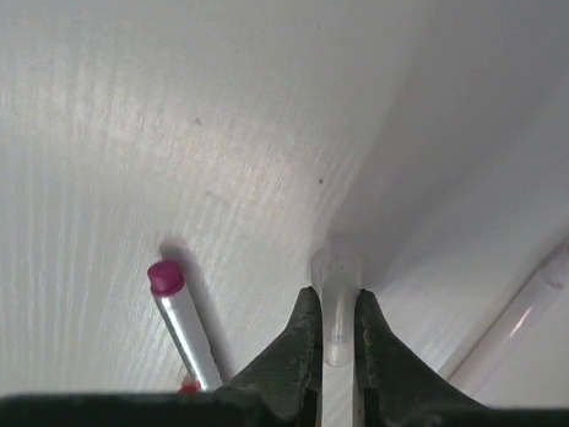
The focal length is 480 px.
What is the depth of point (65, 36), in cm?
11.3
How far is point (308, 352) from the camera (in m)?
0.097
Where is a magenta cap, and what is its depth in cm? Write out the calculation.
Pixel: (164, 274)
Endpoints: (162, 262), (170, 295)
Span in the image = √((170 - 162)² + (295 - 262)²) = 34 px
Actual span ≈ 1.1 cm
Depth = focal length × actual span / span in the image = 480 × 1.1 / 34 = 15.5 cm
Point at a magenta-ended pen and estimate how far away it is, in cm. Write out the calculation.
Pixel: (175, 304)
Endpoints: (170, 332), (200, 320)
Span in the image = √((200 - 170)² + (332 - 320)²) = 32 px
Actual span ≈ 1.1 cm
Depth = focal length × actual span / span in the image = 480 × 1.1 / 32 = 16.5 cm
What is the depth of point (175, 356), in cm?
18.1
